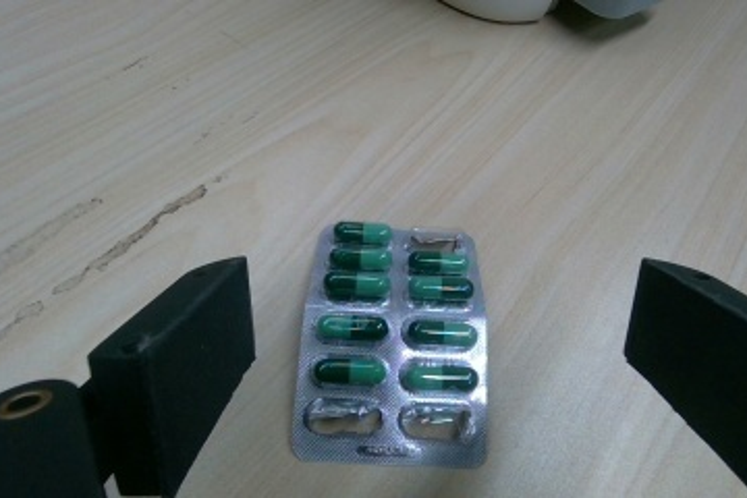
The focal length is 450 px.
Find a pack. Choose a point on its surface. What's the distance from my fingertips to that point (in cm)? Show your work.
Where the fingertips would meet: at (438, 279), depth ≈ 11.4 cm
Pack: at (395, 347), depth ≈ 13.9 cm
Forward = object depth − fingertip depth = 13.9 − 11.4 = 2.5 cm
Right of the fingertips ≈ -1.1 cm
Down from the fingertips ≈ 2.3 cm
Straight-line distance = √(forward² + right² + down²) = √(2.5² + (-1.1)² + 2.3²) = 3.6 cm
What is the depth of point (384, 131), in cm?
19.8
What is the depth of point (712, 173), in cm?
20.3
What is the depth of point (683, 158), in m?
0.206
